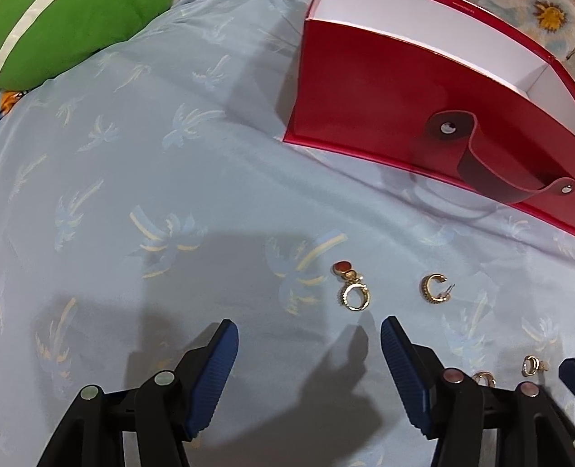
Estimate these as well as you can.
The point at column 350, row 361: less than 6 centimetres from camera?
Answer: no
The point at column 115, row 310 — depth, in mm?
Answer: approximately 125 millimetres
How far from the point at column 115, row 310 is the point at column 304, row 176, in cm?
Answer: approximately 13.5 centimetres
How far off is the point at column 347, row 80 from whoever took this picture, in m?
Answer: approximately 0.137 metres
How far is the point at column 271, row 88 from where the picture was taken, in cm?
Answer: approximately 21.8 centimetres
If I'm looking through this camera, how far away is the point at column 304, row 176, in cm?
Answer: approximately 17.1 centimetres
